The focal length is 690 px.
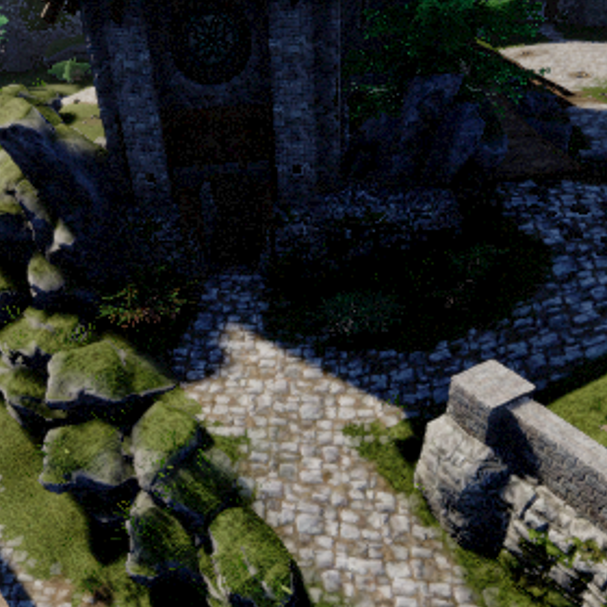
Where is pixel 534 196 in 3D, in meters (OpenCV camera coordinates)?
(5.73, -2.67, 19.17)

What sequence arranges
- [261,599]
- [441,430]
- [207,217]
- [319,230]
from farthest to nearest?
[207,217] > [319,230] > [441,430] > [261,599]

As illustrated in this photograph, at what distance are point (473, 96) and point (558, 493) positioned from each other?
10.0 meters

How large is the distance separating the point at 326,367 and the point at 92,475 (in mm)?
5898

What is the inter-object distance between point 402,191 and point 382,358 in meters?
4.61

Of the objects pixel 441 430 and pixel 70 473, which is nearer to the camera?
pixel 441 430

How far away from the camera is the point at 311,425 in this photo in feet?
49.8

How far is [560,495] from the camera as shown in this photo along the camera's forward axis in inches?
469

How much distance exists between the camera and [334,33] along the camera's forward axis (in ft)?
54.0

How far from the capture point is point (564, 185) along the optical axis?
19.6m

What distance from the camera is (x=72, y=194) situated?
18.1 metres

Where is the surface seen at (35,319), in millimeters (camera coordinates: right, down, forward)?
(-7117, 441, 17502)

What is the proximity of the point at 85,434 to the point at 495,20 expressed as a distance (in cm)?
1424

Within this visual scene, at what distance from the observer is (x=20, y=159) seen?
1797 cm

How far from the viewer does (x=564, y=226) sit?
17.8 meters

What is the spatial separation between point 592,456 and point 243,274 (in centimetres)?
1061

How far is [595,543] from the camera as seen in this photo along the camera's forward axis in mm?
11352

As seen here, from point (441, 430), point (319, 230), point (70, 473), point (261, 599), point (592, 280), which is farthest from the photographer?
point (319, 230)

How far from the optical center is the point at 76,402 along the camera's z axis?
15.7 meters

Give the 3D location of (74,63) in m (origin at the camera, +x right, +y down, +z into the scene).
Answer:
(-16.65, -17.19, 49.18)

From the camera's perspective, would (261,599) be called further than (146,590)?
No

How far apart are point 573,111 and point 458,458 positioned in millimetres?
21831

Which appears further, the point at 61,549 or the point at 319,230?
the point at 319,230
